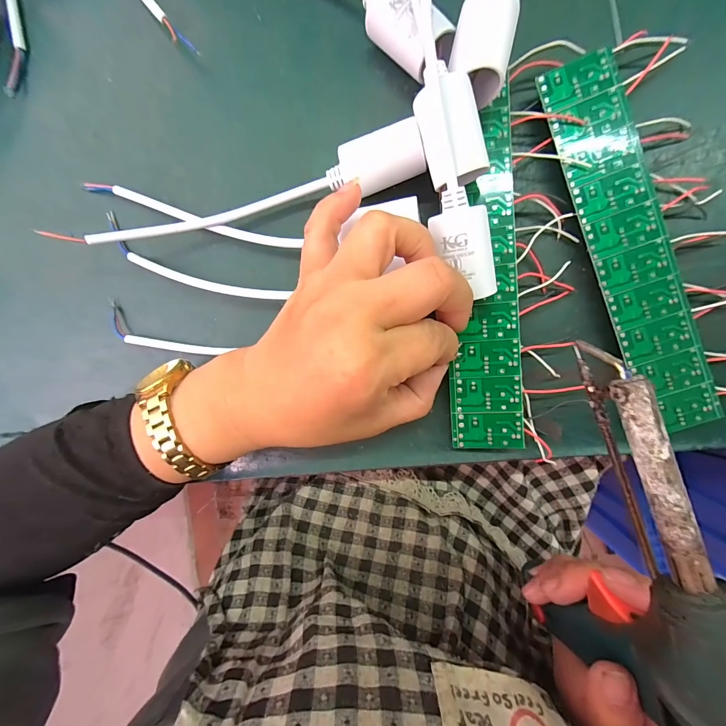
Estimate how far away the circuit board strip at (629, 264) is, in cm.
18.6
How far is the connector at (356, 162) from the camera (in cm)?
18.9
